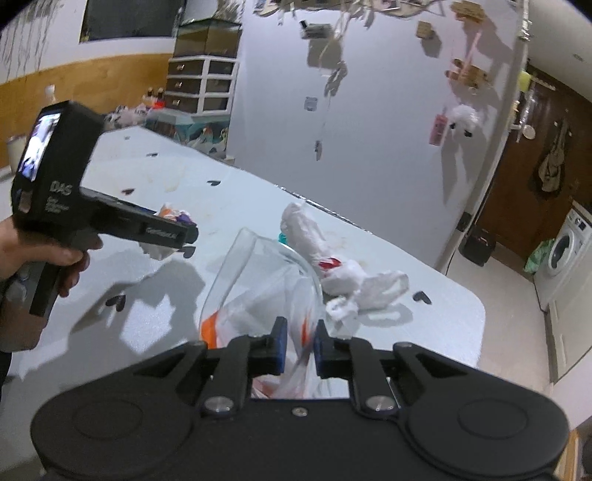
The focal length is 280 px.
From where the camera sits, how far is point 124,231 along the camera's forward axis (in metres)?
0.156

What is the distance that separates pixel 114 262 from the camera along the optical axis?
294 mm

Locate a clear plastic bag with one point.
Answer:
(258, 288)

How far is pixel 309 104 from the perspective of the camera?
0.982 meters

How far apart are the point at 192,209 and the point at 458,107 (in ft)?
2.555

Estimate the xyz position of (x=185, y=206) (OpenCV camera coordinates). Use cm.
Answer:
(-19.7, -8.5, 43.1)

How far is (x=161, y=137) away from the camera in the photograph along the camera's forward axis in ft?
2.454

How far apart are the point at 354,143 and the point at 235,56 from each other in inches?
30.77

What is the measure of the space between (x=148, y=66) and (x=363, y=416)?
184.3 cm

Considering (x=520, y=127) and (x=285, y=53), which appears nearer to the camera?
(x=285, y=53)

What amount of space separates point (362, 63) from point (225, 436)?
105.6cm

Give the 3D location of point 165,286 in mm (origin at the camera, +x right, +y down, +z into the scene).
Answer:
(-156, 34, 285)

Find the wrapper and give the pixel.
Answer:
(168, 214)

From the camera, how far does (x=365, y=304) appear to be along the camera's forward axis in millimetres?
294

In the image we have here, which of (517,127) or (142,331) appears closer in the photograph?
(142,331)

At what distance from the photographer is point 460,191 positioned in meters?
0.778

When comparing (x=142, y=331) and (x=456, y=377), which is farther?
(x=142, y=331)

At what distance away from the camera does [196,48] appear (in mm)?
940

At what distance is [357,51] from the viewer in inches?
30.24
